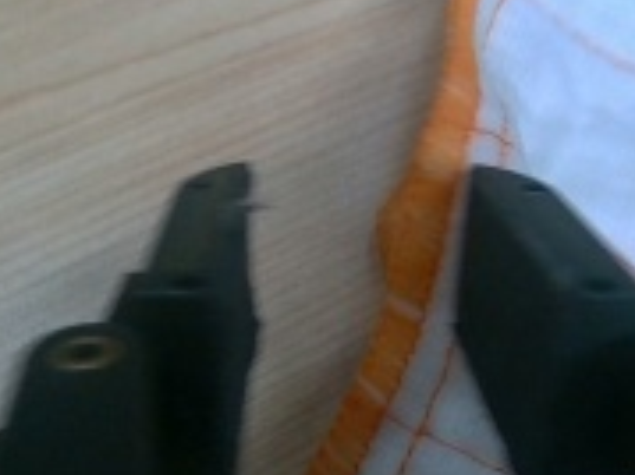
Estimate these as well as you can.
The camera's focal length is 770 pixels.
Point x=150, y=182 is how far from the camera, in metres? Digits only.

0.145

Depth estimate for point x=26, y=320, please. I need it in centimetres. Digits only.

13.3

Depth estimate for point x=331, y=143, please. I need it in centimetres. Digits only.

15.0

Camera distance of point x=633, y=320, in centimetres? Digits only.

7.3

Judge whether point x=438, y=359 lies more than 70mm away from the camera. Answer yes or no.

Yes.

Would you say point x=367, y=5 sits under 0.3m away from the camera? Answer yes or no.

Yes.

